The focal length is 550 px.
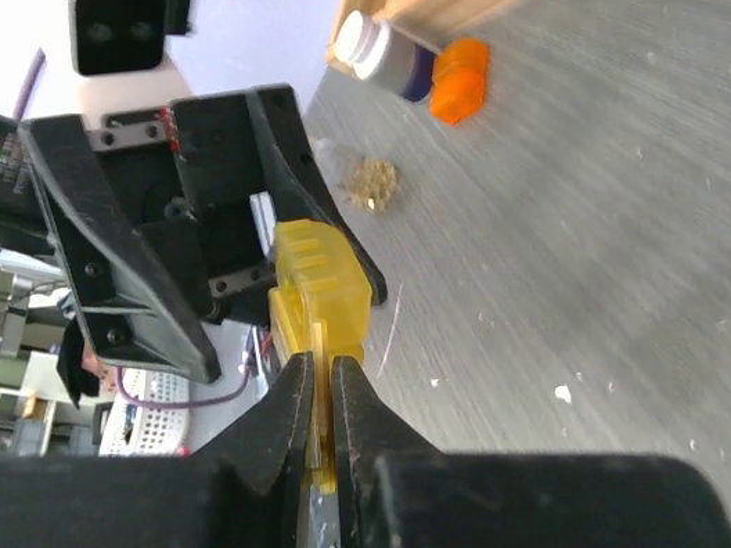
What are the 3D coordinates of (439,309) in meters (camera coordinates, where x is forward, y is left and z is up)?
(0.396, -0.053, -0.026)

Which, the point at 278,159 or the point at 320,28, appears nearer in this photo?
the point at 278,159

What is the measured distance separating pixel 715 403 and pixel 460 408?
0.151m

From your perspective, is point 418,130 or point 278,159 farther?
point 418,130

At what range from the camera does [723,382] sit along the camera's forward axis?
8.91 inches

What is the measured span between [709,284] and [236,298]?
0.216 meters

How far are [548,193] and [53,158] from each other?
0.873ft

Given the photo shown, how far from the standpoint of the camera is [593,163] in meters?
0.314

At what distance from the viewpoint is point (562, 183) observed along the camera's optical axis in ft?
1.084

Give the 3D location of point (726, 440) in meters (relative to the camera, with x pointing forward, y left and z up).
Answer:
(0.219, -0.142, -0.066)

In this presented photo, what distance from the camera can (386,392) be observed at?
16.70 inches

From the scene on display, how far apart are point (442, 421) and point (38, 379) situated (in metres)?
4.048

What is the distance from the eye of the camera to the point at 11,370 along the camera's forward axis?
359.0 centimetres

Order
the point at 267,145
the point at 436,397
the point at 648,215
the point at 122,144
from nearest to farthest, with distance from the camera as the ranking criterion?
the point at 122,144, the point at 267,145, the point at 648,215, the point at 436,397

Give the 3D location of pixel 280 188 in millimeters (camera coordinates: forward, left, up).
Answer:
(256, 40, 40)

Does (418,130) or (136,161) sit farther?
(418,130)

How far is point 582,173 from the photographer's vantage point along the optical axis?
0.319 meters

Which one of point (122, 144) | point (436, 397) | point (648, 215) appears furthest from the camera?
point (436, 397)

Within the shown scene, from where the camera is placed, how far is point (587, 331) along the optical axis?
28.7 cm

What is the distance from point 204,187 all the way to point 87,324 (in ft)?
0.263

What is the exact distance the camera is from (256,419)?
9.3cm

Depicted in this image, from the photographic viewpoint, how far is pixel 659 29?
0.302 meters

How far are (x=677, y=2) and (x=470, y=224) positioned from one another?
0.551ft
